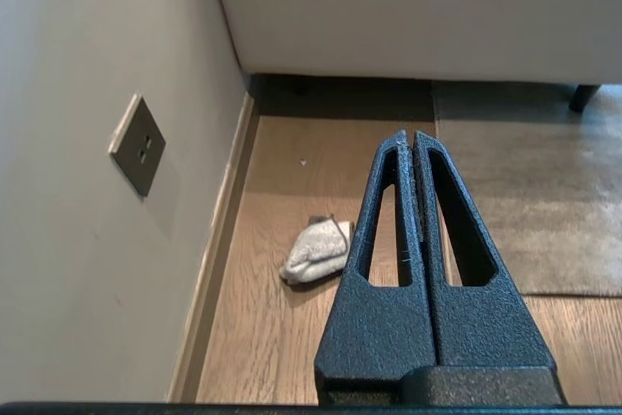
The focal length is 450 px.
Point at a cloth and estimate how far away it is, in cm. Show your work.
Position in the image: (316, 250)
Opposite edges: (304, 283), (335, 221)
Size in pixels = √((335 - 304)² + (283 - 221)²) = 69 px
Actual size ≈ 11.9 cm
Depth = focal length · actual size / size in pixels = 450 · 11.9 / 69 = 77.6 cm
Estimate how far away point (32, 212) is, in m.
0.350
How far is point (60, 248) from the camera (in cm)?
38.5
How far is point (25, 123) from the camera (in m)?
0.340
